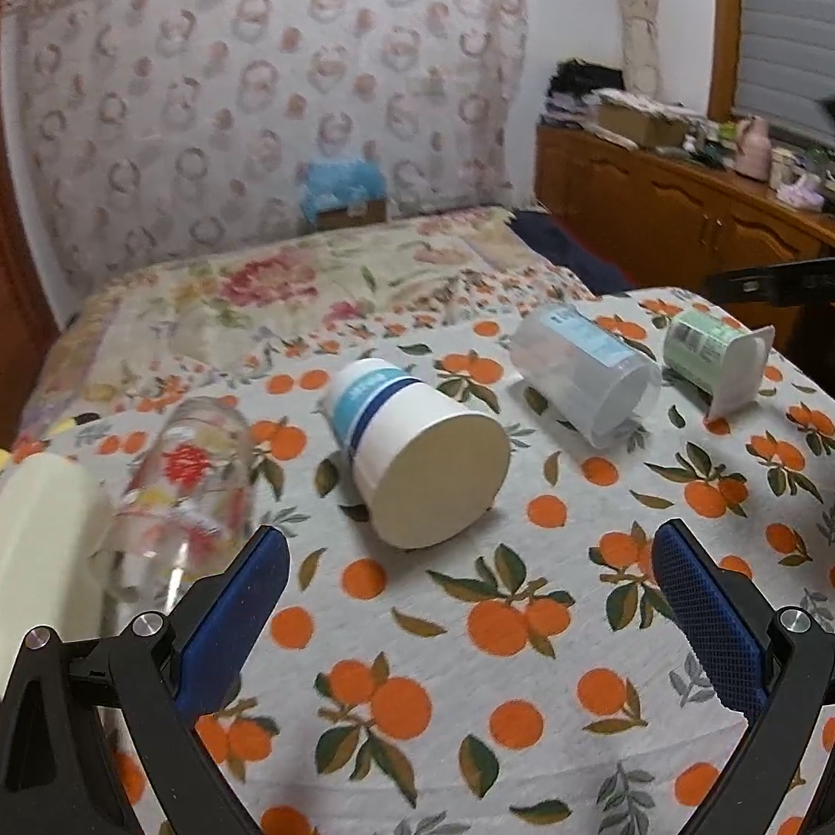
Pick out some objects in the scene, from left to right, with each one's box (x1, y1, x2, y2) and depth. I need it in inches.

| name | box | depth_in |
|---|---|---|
| clear plastic cup | [93, 397, 253, 612] | 5.9 |
| blue plastic bag | [301, 159, 387, 227] | 67.9 |
| cardboard box | [315, 199, 387, 231] | 67.9 |
| cream white cup | [323, 358, 511, 550] | 7.1 |
| clear plastic cup | [509, 304, 661, 450] | 9.0 |
| cardboard box | [597, 102, 688, 148] | 55.4 |
| pink bottle | [734, 116, 772, 181] | 48.5 |

